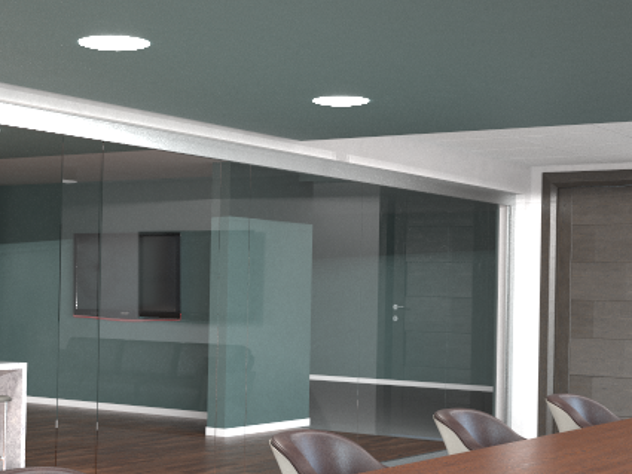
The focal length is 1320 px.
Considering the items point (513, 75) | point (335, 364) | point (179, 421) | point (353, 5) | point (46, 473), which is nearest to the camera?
point (46, 473)

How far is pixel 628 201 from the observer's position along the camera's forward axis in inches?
401

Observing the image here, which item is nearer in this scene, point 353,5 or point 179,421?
point 353,5

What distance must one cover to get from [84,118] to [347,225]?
255 centimetres

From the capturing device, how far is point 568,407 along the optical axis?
5.64 meters

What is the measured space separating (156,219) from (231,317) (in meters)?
0.84

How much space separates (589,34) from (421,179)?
464 centimetres

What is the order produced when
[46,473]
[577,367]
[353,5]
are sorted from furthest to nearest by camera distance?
[577,367]
[353,5]
[46,473]

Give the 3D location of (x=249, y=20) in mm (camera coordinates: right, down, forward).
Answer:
(-212, -682, 4173)

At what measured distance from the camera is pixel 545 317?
34.2ft

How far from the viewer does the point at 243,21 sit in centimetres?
419

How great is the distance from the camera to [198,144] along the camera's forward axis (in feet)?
22.4

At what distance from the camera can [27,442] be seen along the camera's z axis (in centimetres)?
977

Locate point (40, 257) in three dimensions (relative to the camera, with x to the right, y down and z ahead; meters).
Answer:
(-2.77, 0.21, 13.11)

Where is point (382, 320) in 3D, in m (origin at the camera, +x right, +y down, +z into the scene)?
(0.43, 0.54, 8.61)

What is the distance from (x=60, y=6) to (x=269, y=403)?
3.88 m

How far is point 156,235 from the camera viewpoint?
6546 mm

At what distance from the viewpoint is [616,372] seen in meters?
10.2

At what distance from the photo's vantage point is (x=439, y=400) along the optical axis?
9.33m

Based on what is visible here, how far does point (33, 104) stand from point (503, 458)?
2754 millimetres

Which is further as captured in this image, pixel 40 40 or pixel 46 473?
pixel 40 40

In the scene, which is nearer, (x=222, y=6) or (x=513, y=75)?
(x=222, y=6)

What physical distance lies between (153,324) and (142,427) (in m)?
0.51
